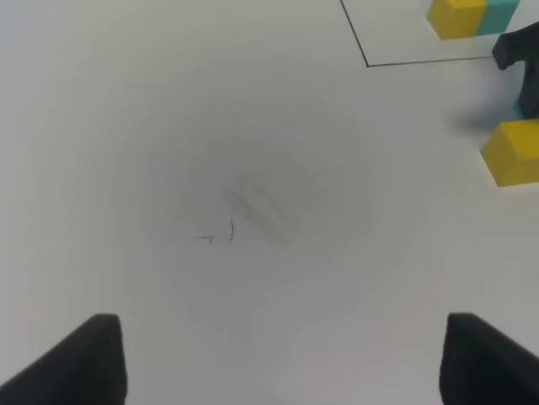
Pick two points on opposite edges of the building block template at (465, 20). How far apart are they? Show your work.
True size ≈ 8.5 cm
Opposite edges: (428, 20), (509, 20)
Apparent size = 509 - 428 = 81 px
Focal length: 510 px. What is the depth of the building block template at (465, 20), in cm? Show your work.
Distance = focal length * true size / apparent size = 510 * 8.5 / 81 = 53.5 cm
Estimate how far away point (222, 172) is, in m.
0.431
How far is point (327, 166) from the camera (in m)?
0.442
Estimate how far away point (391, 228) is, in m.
0.409
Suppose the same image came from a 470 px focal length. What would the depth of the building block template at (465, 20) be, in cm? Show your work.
Distance = focal length * true size / apparent size = 470 * 8.5 / 81 = 49.3 cm
